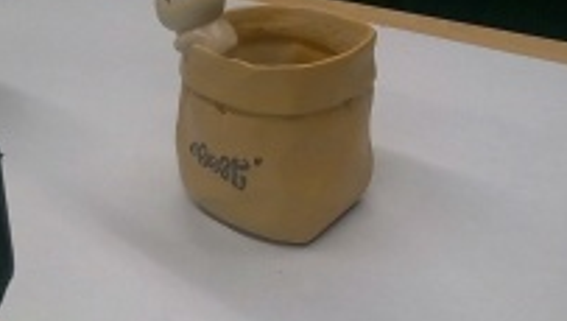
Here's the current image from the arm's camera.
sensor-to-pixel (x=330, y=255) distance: 9.6 inches
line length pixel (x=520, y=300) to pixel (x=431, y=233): 1.8 inches
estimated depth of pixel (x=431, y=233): 10.0 inches
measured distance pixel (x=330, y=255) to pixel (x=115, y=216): 3.8 inches
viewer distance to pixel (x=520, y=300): 8.7 inches
